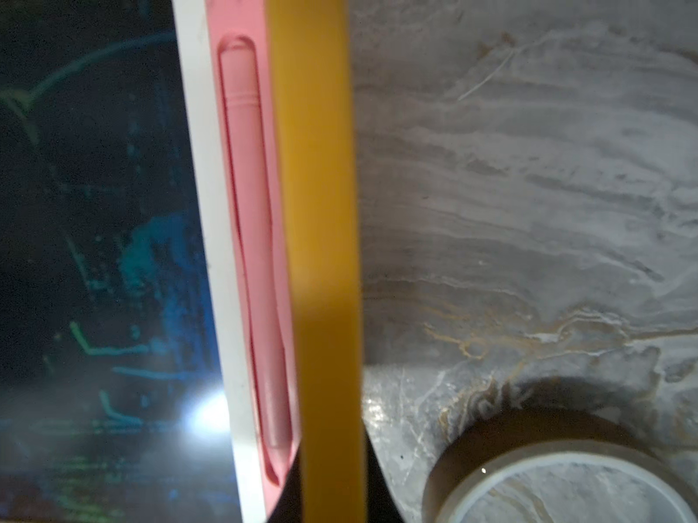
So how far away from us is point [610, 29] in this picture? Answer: The z-distance from the camera to point [610, 29] is 8.6 cm.
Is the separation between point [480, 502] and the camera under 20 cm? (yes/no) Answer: Yes.
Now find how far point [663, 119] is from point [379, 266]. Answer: Point [663, 119] lies at a distance from point [379, 266] of about 9.3 cm.
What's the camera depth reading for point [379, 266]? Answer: The camera sees point [379, 266] at a depth of 10.1 cm.
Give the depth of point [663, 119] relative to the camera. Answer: Relative to the camera, point [663, 119] sits at a depth of 8.9 cm.
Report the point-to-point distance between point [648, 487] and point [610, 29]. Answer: Measured in 3D, the distance from point [648, 487] to point [610, 29] is 13.6 cm.
